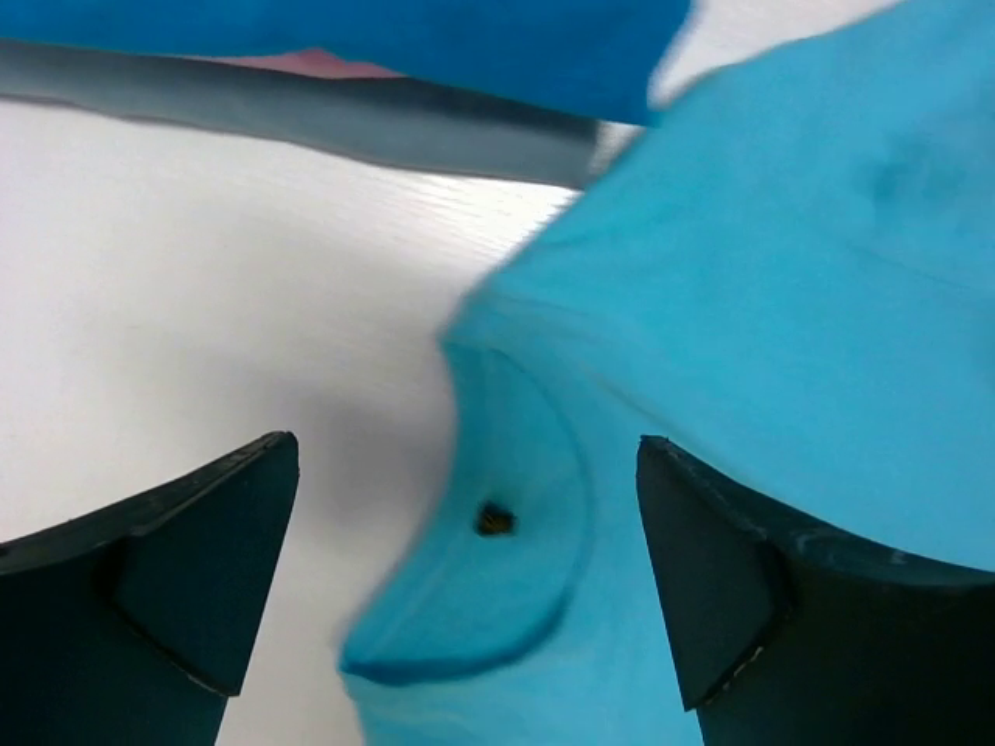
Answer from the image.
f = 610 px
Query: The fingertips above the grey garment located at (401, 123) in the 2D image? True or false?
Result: False.
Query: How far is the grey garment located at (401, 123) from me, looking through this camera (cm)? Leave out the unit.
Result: 22.0
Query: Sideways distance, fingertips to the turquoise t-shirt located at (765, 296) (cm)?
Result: right: 11.9
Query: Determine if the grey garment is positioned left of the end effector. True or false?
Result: True.
